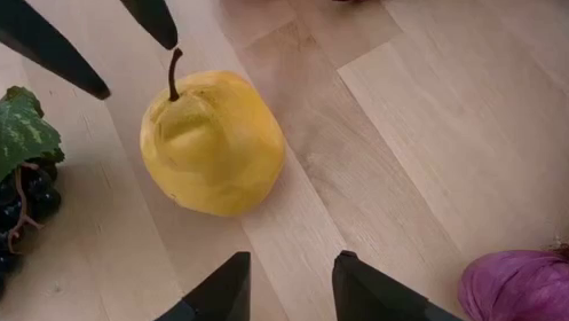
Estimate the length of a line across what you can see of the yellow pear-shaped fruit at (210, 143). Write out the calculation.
Actual span ~ 6.5 cm
Opposite edges: (177, 97), (256, 205)
Apparent span = sqrt((256 - 177)**2 + (205 - 97)**2) = 134 px
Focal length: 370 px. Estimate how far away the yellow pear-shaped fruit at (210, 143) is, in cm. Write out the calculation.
Distance from the camera = focal length * actual span / apparent span = 370 * 6.5 / 134 = 17.9 cm
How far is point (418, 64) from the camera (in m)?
0.218
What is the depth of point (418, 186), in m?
0.200
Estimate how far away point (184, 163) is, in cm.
17.6
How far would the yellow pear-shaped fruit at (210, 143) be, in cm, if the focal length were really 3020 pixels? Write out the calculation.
Distance from the camera = focal length * actual span / apparent span = 3020 * 6.5 / 134 = 146.5 cm
